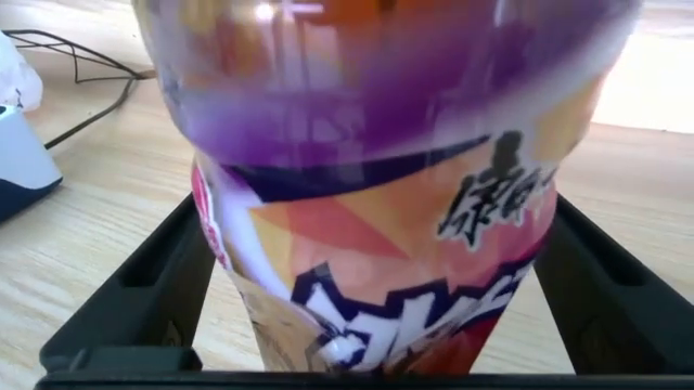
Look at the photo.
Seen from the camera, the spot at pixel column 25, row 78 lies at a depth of 0.423 metres.
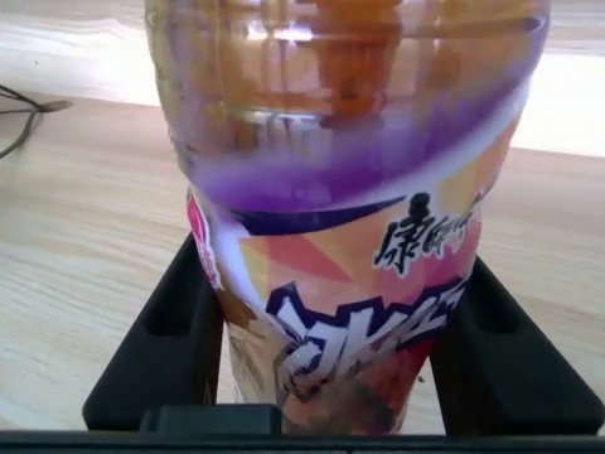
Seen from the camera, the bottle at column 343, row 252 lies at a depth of 0.067 metres.
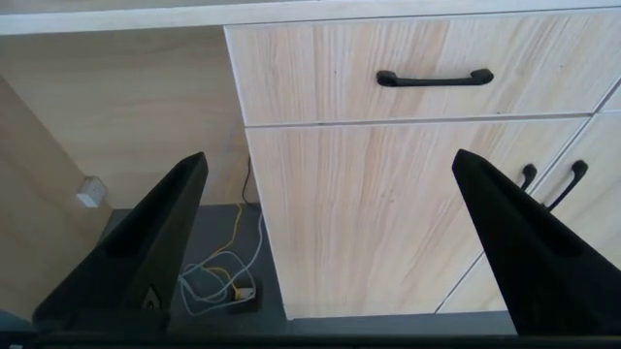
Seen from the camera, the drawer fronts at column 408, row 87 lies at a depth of 0.392 metres.
